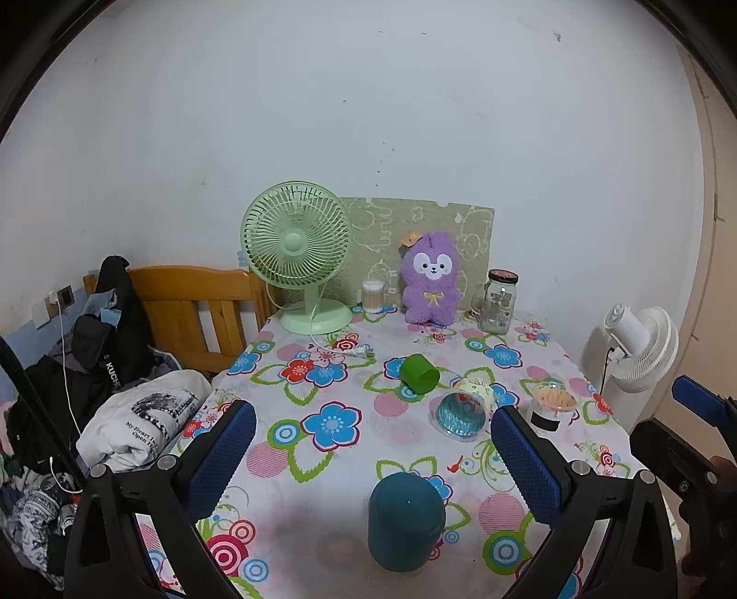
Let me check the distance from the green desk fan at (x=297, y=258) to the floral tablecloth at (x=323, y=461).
35.3cm
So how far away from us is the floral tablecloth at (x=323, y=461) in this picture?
32.0cm
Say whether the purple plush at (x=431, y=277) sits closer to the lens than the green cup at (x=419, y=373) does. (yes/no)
No
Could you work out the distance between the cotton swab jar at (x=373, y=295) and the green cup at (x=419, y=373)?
32.5cm
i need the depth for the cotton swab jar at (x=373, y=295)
70.6cm
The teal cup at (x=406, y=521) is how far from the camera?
15.6cm
